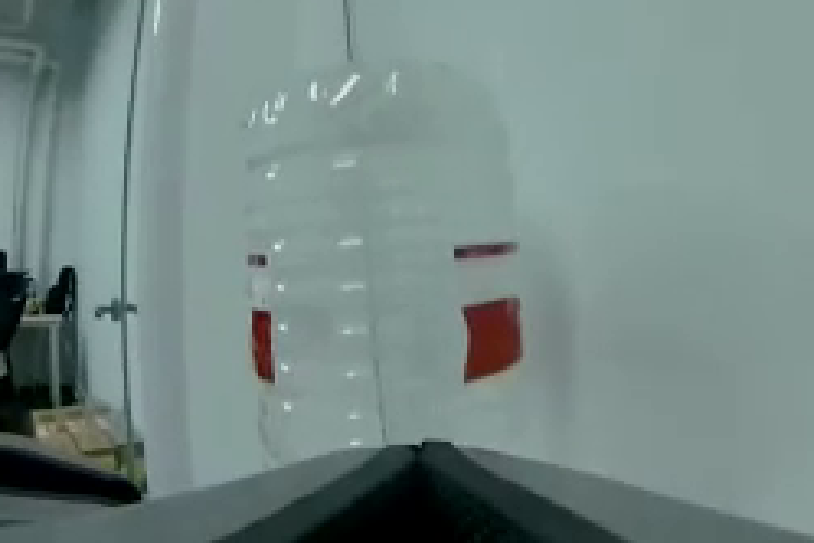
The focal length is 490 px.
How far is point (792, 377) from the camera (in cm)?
36.1
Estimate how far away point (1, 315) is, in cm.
246.6
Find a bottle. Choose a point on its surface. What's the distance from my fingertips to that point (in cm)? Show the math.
Where the fingertips would meet: at (386, 436), depth ≈ 10.7 cm
Bottle: at (377, 250), depth ≈ 34.1 cm
Forward = object depth − fingertip depth = 34.1 − 10.7 = 23.4 cm
Right of the fingertips ≈ -2.0 cm
Down from the fingertips ≈ -2.1 cm
Total distance = √(forward² + right² + down²) = √(23.4² + (-2.0)² + (-2.1)²) = 23.6 cm
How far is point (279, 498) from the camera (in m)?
0.082
